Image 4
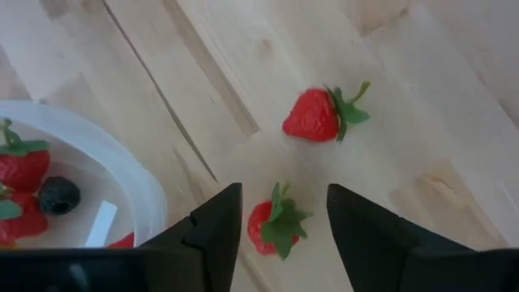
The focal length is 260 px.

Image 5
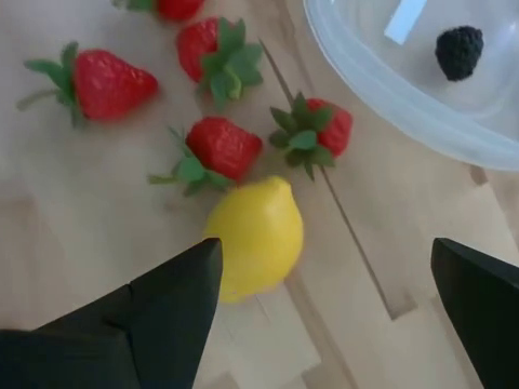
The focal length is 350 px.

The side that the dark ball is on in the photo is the right.
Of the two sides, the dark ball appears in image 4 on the left.
